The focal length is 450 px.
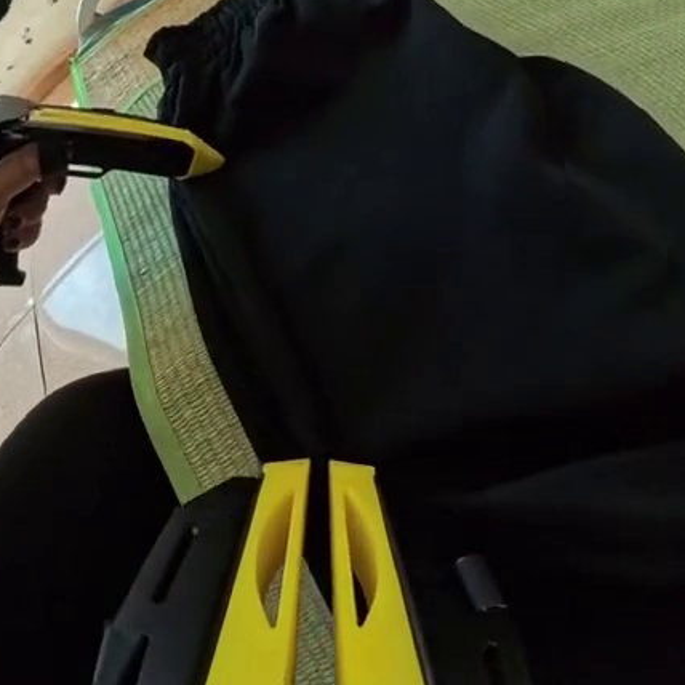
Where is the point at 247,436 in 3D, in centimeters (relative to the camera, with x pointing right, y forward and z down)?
(-5.3, 24.2, 5.0)

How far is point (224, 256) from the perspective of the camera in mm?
293

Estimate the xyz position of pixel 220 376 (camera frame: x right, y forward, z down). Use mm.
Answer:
(-72, 261, 18)

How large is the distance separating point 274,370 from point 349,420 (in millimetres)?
52

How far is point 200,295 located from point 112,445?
0.110 meters

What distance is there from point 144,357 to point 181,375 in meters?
0.036

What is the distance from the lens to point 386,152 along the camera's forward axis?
276 millimetres

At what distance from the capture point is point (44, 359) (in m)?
1.300

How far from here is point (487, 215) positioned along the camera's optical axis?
0.764 feet

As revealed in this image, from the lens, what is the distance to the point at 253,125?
33.4 cm

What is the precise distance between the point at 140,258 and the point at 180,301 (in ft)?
0.244

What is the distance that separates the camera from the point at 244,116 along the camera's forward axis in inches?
13.22

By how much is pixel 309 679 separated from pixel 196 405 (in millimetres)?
167

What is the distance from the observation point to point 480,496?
192 mm

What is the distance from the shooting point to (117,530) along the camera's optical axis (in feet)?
0.745

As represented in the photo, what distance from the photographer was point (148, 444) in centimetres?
25.7

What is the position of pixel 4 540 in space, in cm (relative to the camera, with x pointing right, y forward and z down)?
(-20.3, 20.2, 10.2)

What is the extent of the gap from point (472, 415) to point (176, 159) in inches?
10.15
